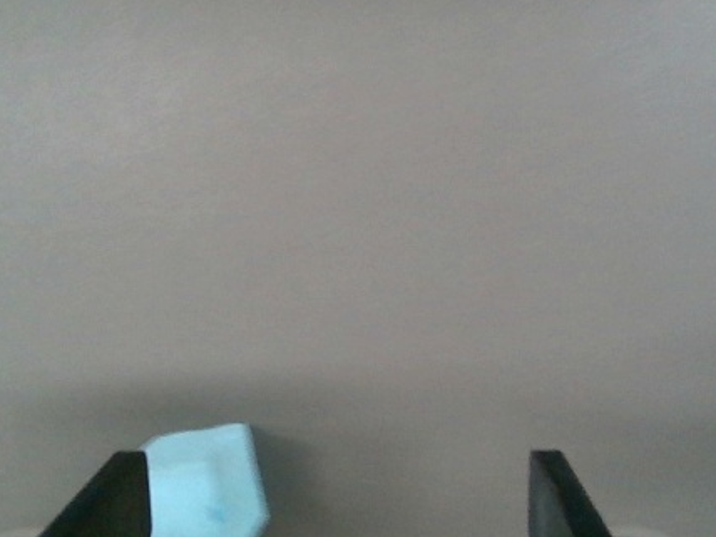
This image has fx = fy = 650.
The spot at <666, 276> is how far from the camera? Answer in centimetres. 36.3
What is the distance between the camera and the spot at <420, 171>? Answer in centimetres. 37.3
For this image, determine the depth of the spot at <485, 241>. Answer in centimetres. 37.3
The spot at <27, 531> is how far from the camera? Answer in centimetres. 42.8
